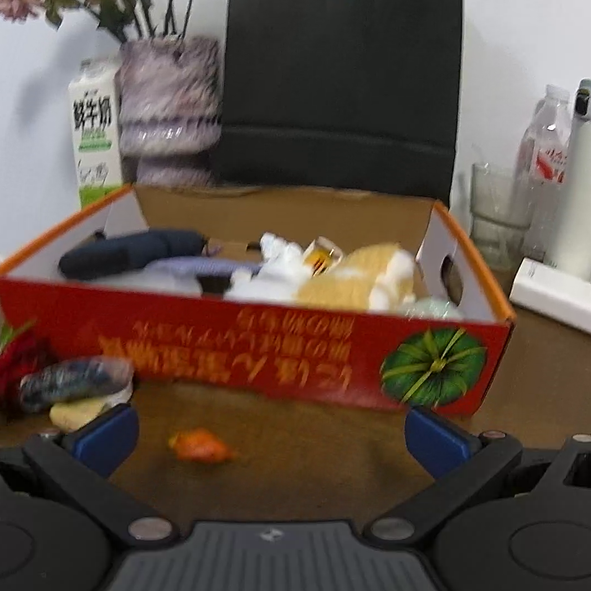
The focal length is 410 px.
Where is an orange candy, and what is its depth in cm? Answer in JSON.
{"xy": [200, 447], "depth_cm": 19.9}
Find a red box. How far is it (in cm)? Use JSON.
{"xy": [283, 351], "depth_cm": 22.0}
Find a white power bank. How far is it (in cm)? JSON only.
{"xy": [587, 307], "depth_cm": 29.8}
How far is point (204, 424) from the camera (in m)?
0.227
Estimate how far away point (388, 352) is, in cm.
21.0
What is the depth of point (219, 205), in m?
0.421
